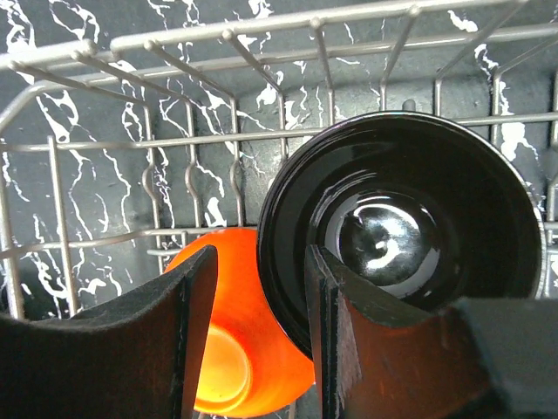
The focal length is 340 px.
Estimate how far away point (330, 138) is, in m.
0.14
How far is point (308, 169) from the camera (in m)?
0.15
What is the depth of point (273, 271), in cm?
15.0
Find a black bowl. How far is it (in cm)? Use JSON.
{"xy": [417, 204], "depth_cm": 16.5}
